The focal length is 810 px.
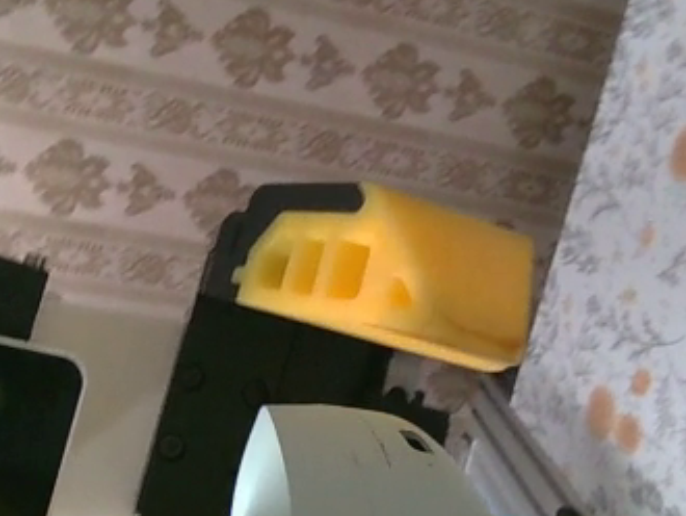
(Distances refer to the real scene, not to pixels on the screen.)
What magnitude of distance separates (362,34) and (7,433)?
60.5 cm

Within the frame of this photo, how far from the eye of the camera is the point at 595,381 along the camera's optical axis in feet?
2.058

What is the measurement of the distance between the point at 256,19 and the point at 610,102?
307 mm

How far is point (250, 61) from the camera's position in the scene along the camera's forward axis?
2.322 feet

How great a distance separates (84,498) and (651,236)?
0.496 meters

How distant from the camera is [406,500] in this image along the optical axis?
8.3cm

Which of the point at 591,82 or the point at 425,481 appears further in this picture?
the point at 591,82

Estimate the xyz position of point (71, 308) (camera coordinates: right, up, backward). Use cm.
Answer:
(-6.2, -1.2, -18.7)

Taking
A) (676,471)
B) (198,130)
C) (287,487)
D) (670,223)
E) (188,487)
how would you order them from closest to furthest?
1. (287,487)
2. (188,487)
3. (676,471)
4. (670,223)
5. (198,130)

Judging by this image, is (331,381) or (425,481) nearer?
(425,481)

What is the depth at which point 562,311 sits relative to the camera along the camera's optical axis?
697mm

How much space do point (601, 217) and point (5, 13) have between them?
1.683 feet

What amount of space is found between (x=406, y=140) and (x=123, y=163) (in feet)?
0.835

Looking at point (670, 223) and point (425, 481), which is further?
point (670, 223)

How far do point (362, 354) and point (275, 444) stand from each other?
0.102 meters

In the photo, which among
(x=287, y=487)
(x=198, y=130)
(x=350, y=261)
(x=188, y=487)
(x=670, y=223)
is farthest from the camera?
(x=198, y=130)

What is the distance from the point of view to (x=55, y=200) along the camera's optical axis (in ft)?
2.354

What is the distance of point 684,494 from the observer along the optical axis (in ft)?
1.652

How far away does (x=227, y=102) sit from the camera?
28.15 inches

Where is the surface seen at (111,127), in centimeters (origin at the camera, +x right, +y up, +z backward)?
(-20.0, 11.2, -70.6)

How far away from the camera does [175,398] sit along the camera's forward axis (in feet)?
0.604

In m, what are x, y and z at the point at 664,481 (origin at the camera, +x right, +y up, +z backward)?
(0.212, -0.147, -0.526)

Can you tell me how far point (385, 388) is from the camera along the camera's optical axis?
194 millimetres
